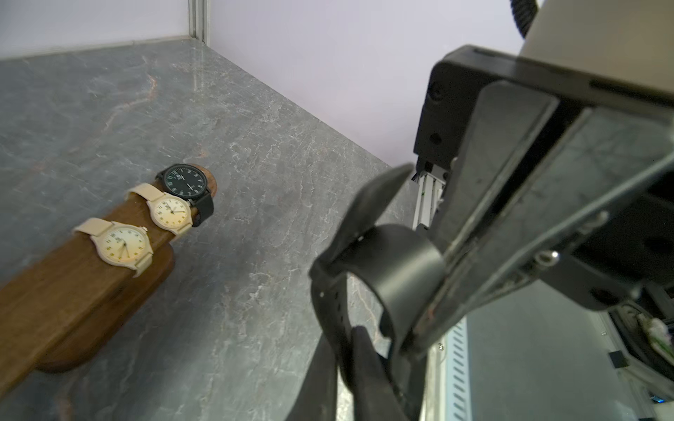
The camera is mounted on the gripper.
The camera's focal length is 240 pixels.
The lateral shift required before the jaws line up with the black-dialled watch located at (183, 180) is 16.5 centimeters to the left.
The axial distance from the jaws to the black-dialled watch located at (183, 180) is 17.3 centimeters.
